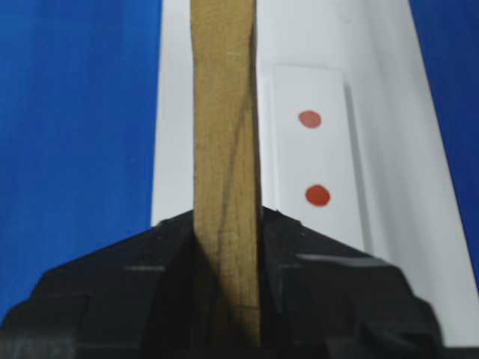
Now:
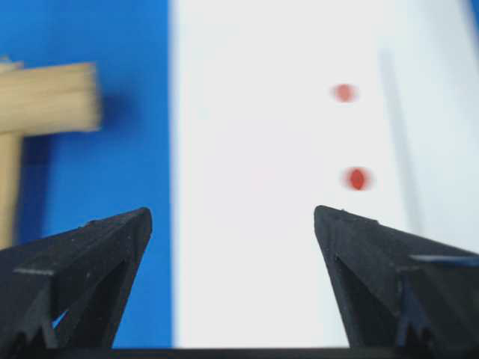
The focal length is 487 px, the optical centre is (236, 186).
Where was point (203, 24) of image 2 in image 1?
hidden
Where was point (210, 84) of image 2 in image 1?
hidden
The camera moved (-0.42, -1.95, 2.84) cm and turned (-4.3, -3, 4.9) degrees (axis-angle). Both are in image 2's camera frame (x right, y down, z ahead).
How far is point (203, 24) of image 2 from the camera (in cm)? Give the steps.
Same point in image 1: hidden, so can't triangulate
Depth by eye ≈ 34.1 cm
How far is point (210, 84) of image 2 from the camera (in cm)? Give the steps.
Same point in image 1: hidden, so can't triangulate
Depth by eye ≈ 32.5 cm
